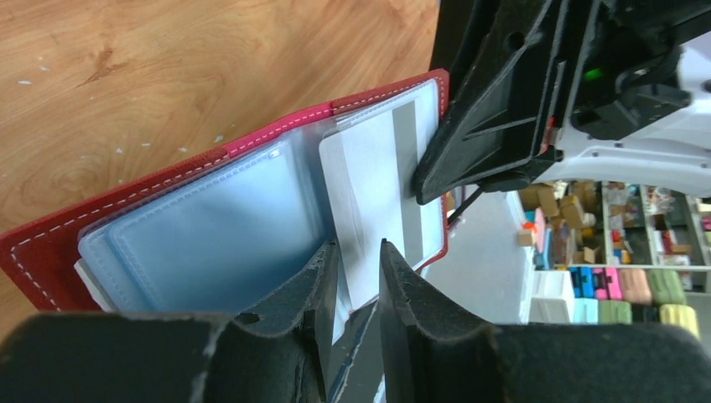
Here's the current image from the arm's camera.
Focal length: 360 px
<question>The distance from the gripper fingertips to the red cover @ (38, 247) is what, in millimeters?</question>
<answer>Around 100 millimeters, I'd say.</answer>
